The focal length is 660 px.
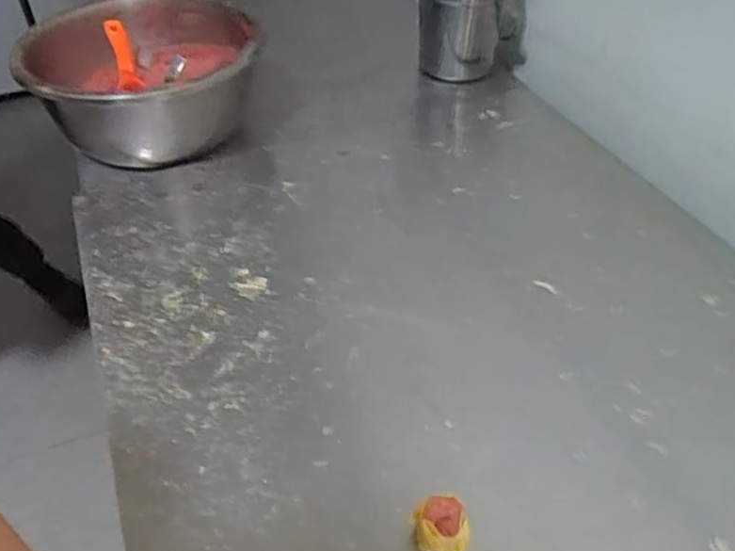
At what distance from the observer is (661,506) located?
18.64 inches

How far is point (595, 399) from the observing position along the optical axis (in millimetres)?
539

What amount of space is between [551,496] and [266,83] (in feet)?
2.11

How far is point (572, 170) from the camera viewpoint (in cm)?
74.7

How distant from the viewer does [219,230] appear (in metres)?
0.69

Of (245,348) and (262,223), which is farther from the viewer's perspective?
(262,223)

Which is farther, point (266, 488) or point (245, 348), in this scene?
point (245, 348)

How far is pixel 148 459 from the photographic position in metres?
0.50

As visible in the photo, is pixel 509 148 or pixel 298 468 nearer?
pixel 298 468

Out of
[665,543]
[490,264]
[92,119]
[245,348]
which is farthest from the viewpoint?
[92,119]

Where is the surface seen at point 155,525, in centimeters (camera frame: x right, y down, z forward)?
(-15.1, 17.7, 46.4)

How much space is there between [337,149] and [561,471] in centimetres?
45.7

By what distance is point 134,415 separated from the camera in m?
0.53

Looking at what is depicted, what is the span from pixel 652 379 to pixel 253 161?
0.50m

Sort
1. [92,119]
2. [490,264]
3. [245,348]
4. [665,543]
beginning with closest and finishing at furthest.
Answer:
[665,543]
[245,348]
[490,264]
[92,119]

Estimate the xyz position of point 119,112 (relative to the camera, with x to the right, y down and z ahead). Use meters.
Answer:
(-0.291, -0.191, 0.751)

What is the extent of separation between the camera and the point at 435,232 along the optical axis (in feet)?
2.26

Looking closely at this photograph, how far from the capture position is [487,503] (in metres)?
0.48

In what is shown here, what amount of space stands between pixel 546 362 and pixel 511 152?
11.78 inches

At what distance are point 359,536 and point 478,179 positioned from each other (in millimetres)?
417

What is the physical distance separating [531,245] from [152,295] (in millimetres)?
379

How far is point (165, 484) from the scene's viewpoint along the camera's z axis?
0.49 metres

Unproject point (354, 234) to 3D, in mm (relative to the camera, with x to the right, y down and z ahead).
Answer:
(-14, -44, 692)
